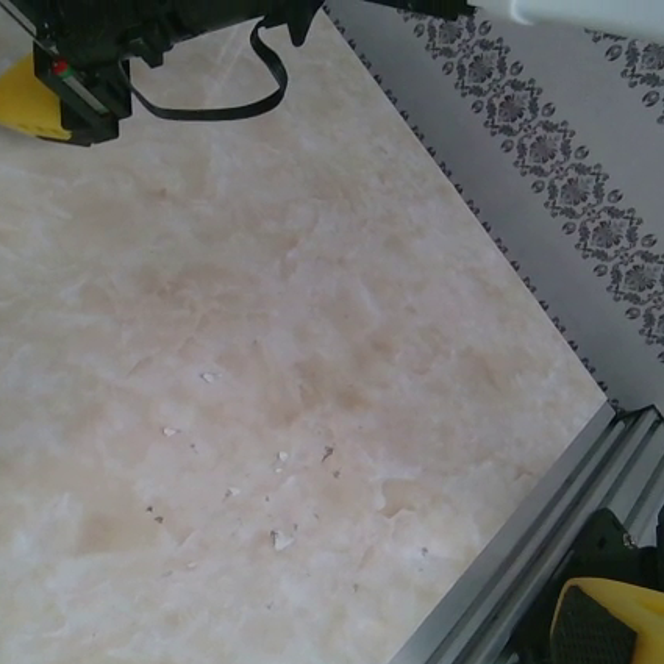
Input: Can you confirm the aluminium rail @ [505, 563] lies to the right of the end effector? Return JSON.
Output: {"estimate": true}
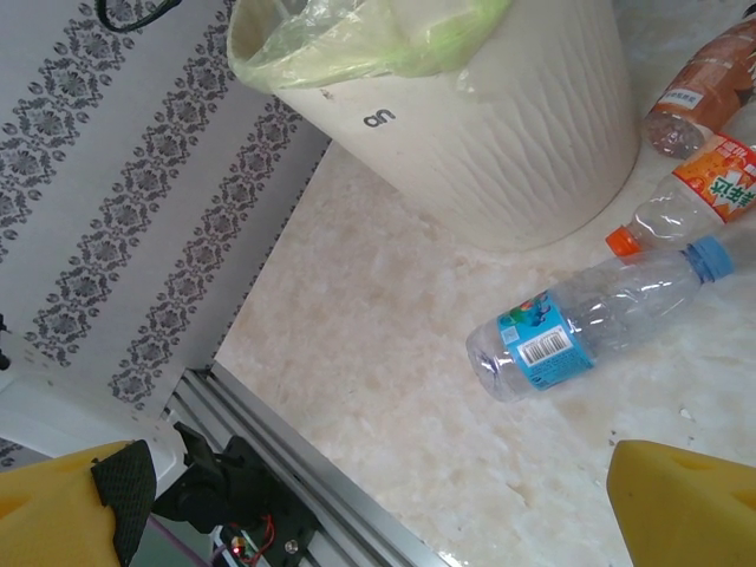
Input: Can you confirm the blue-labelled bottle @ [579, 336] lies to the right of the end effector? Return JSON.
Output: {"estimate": true}
